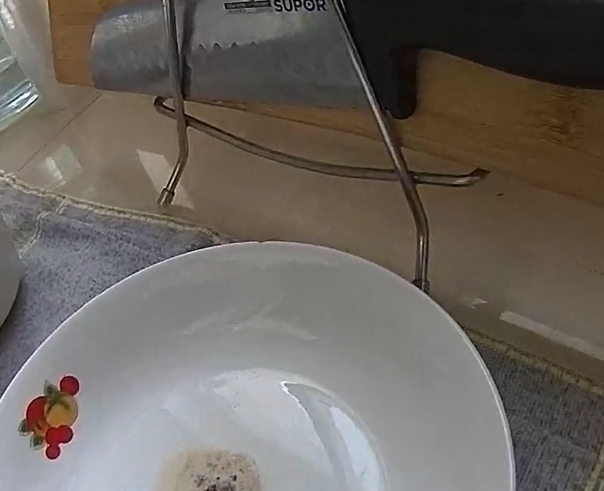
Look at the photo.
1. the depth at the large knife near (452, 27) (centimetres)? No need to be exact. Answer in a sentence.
The depth is 16 cm.
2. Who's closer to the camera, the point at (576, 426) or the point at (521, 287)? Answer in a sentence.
I'd say the point at (576, 426).
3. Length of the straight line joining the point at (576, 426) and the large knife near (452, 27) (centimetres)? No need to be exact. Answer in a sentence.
They're about 13 cm apart.
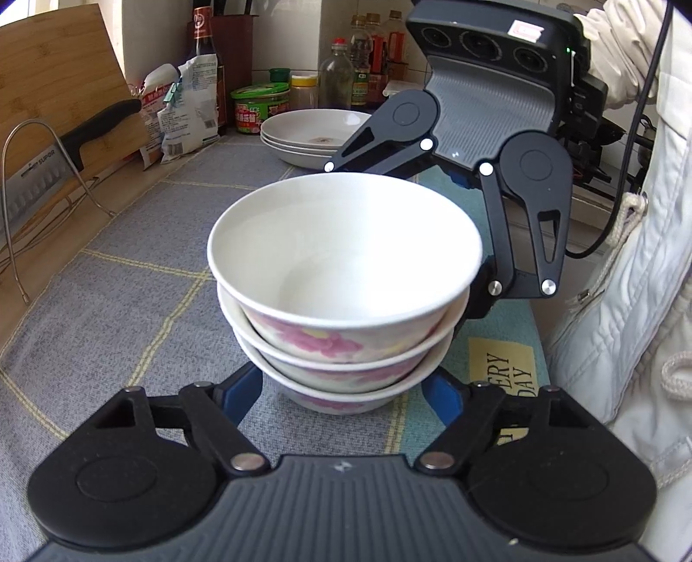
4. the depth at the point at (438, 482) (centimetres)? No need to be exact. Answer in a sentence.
The depth is 5 cm.
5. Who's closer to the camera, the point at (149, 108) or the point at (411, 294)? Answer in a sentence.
I'd say the point at (411, 294).
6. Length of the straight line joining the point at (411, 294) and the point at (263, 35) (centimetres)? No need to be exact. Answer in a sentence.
They're about 64 cm apart.
